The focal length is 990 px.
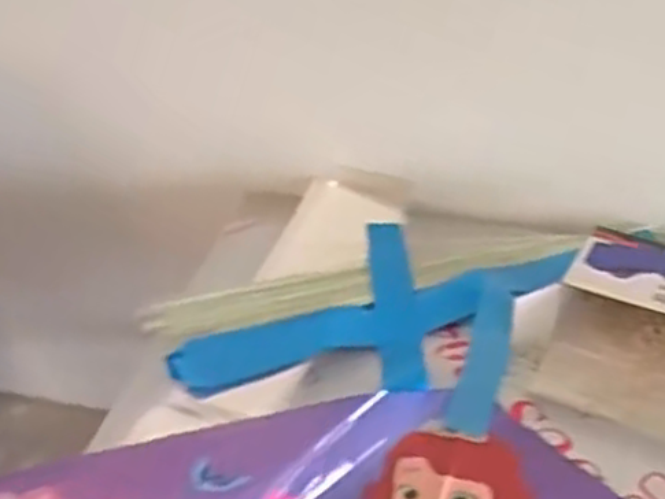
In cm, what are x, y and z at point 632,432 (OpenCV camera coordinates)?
(26.6, 16.2, 85.7)

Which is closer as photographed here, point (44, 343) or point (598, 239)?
point (598, 239)

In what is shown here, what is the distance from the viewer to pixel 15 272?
1342 millimetres

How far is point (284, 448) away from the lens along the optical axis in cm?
81.7

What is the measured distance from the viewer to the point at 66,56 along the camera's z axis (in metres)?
1.284

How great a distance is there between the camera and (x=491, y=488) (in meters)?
0.817

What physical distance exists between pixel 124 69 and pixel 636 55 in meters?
0.723

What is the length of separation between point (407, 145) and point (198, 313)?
578 mm

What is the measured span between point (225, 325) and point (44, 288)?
51.1 cm

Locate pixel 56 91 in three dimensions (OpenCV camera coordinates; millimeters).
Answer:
(-353, -202, 1294)

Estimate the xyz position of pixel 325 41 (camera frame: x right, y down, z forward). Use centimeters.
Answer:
(-0.9, -28.5, 138.0)

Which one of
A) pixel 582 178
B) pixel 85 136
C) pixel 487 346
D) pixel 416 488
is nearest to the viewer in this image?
pixel 416 488

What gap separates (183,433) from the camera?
0.812 m

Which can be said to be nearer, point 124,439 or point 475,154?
point 124,439

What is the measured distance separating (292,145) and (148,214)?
0.221m

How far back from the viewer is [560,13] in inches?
56.30

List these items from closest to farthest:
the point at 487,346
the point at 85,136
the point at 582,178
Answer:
the point at 487,346 < the point at 85,136 < the point at 582,178

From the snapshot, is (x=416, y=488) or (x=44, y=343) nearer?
(x=416, y=488)

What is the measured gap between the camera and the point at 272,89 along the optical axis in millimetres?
1373

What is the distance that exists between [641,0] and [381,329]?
750 millimetres

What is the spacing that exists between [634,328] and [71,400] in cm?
79.5

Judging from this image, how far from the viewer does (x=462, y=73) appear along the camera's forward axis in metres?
1.432

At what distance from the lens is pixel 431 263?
39.67 inches
